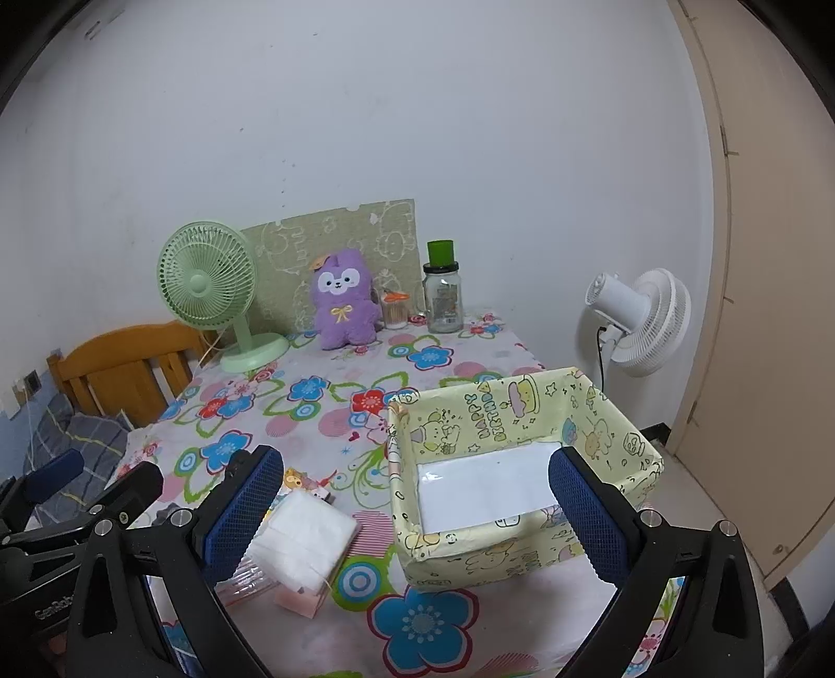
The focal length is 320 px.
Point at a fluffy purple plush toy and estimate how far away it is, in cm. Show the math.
Location: (340, 288)
Opposite edges: (312, 302), (370, 294)
Apparent size = √((370 − 312)² + (302 − 294)²) = 59 px
Actual size ≈ 12.4 cm
Distance from the camera = focal length × actual size ÷ apparent size = 320 × 12.4 ÷ 59 = 67.3 cm
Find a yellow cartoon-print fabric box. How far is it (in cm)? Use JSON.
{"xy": [558, 406], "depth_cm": 31.0}
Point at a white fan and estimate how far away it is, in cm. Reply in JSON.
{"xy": [647, 316], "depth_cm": 61.3}
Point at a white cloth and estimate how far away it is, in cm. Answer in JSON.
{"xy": [300, 544], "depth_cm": 21.7}
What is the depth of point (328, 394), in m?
0.497
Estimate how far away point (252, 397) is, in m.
0.513
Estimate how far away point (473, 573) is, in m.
0.180
